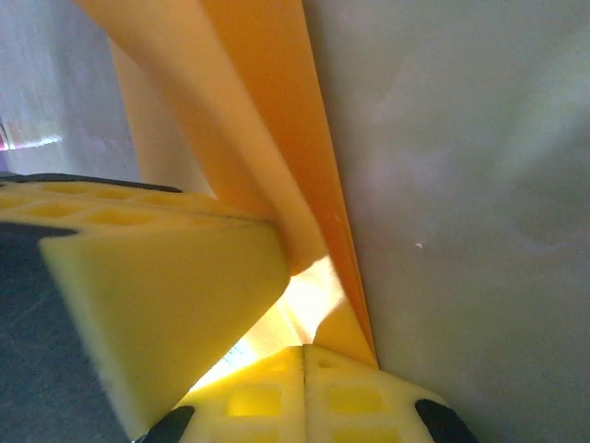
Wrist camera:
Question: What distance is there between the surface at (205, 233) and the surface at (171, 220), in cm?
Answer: 0.8 cm

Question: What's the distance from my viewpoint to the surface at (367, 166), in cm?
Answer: 6.4 cm

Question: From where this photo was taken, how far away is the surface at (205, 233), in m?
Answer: 0.061 m

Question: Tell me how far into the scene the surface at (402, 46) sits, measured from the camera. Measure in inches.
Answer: 2.1 in

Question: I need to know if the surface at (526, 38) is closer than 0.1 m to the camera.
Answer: yes

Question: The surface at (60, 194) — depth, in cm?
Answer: 7.8 cm

